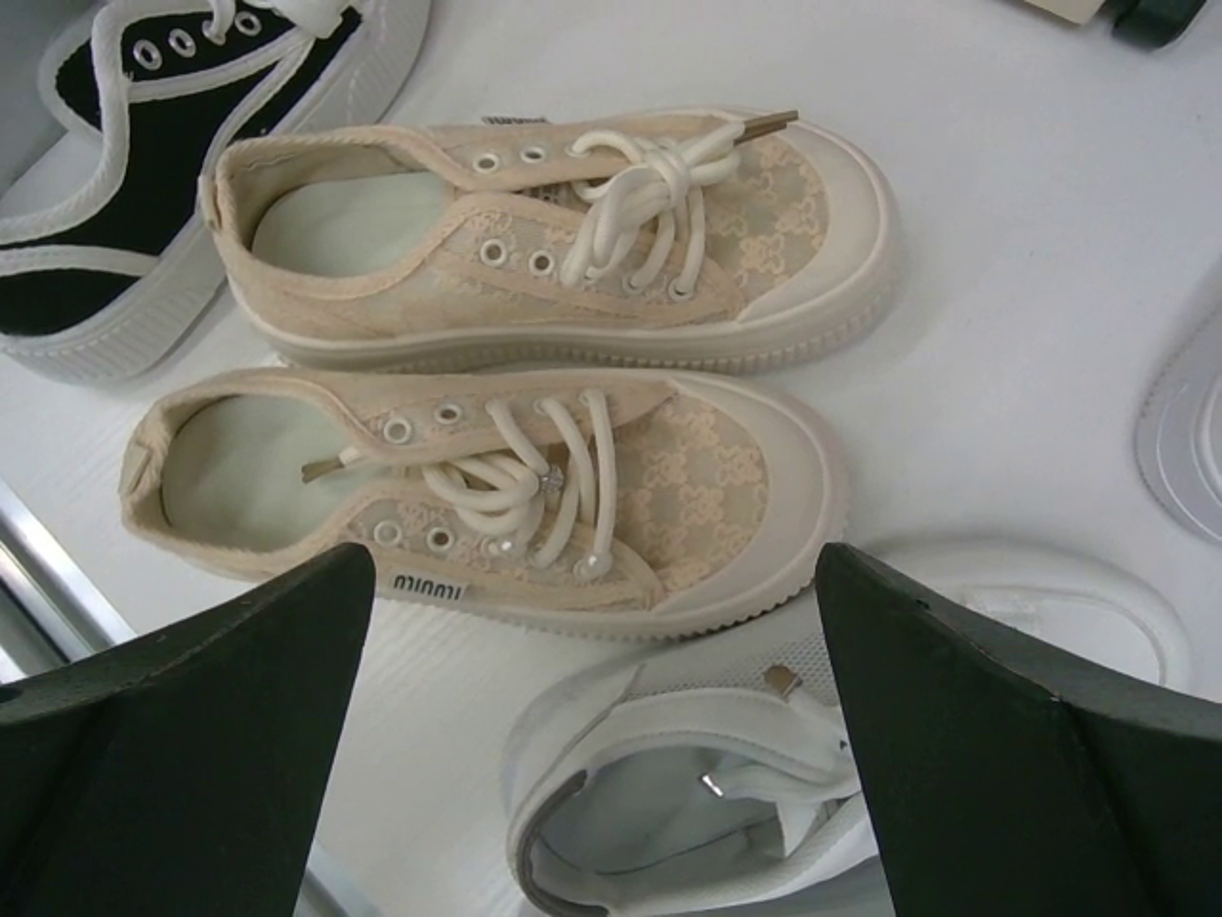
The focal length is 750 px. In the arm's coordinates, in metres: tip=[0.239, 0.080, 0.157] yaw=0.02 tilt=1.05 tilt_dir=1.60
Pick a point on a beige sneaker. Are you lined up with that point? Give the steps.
Beige sneaker: at (638, 505)
Going straight down, the gripper lands at: (599, 578)
Offset right in the picture: about 0.012 m
Offset up in the picture: about 0.024 m
Picture right, in the arm's axes = (cos(yaw), sin(yaw)) = (cos(0.02), sin(0.02)) = (1.000, 0.020)
Picture up, in the arm's axes = (-sin(yaw), cos(yaw)) = (-0.020, 1.000)
Move = offset right * picture right + offset up * picture up = 0.012 * (1.000, 0.020) + 0.024 * (-0.020, 1.000) = (0.012, 0.024) m
Target = tip + move = (0.239, 0.080) + (0.012, 0.024) = (0.251, 0.104) m
Distance to move = sqrt(0.012^2 + 0.024^2) = 0.027 m
Lined up (within 0.02 m)? 0.027 >= 0.02, so no
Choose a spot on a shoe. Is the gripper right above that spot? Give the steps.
Shoe: at (149, 85)
Going straight down, the gripper lands at: (599, 578)
Offset right in the picture: about -0.153 m
Offset up in the picture: about 0.162 m
Picture right, in the arm's axes = (cos(yaw), sin(yaw)) = (cos(0.02), sin(0.02)) = (1.000, 0.020)
Picture up, in the arm's axes = (-sin(yaw), cos(yaw)) = (-0.020, 1.000)
Move = offset right * picture right + offset up * picture up = -0.153 * (1.000, 0.020) + 0.162 * (-0.020, 1.000) = (-0.156, 0.159) m
Target = tip + move = (0.239, 0.080) + (-0.156, 0.159) = (0.083, 0.239) m
Distance to move = sqrt((-0.156)^2 + 0.159^2) = 0.223 m
Lined up (within 0.02 m)? 0.223 >= 0.02, so no
